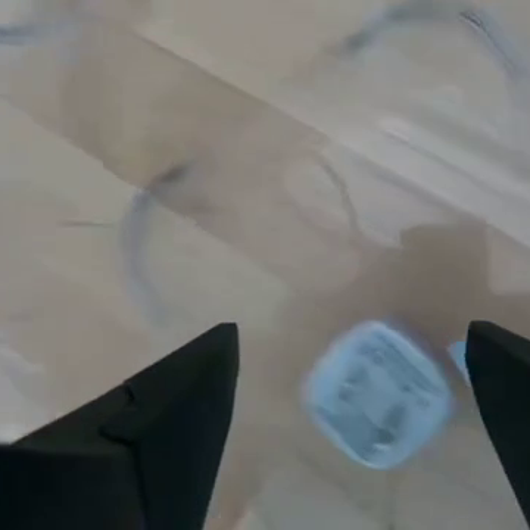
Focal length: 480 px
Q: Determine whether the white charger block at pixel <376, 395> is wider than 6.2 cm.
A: no
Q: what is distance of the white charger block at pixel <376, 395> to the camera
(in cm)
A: 11.2 cm
